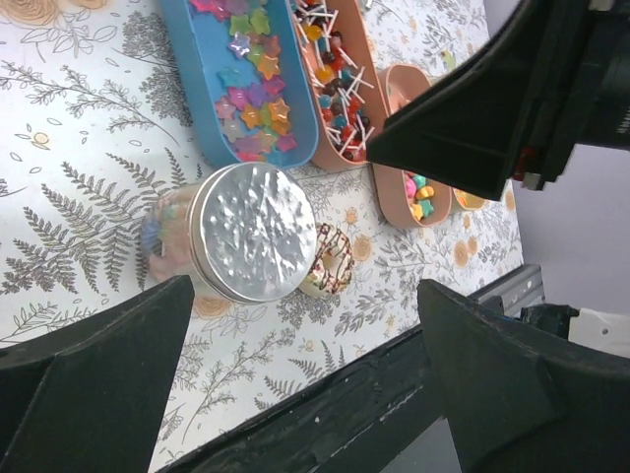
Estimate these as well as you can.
Of the two, the spot at 192,161 and the spot at 282,177, the farther is the spot at 192,161.
The range from the camera to the spot at 393,382 is 457 millimeters.
From the lens, the spot at 464,264 is about 583 millimeters away.
Comparing how far the spot at 154,240 and the spot at 299,119 are from the camera, the nearer is the spot at 154,240.
